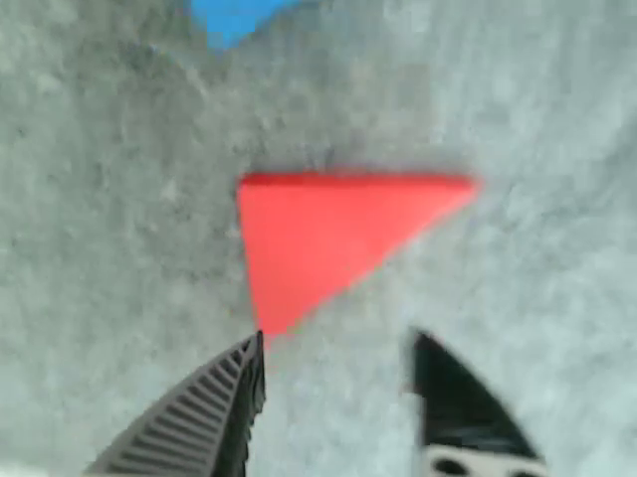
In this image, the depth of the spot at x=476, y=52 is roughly 0.109 meters.
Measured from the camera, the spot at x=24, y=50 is 0.122 meters away.
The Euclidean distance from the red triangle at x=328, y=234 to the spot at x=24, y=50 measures 0.099 meters.
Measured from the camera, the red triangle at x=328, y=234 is 0.144 meters away.
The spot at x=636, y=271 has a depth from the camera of 0.142 meters.
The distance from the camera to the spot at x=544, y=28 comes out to 0.104 meters.
